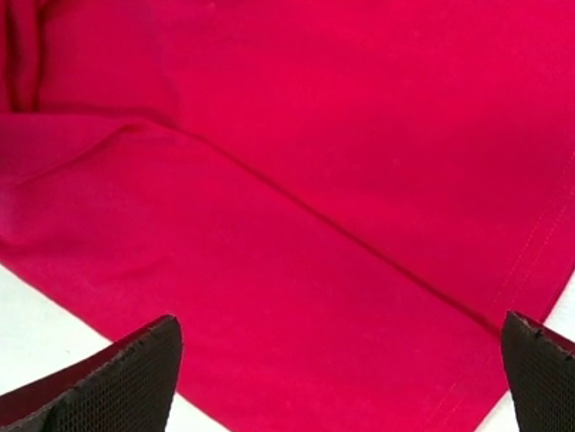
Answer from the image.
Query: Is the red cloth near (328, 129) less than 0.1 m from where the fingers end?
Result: no
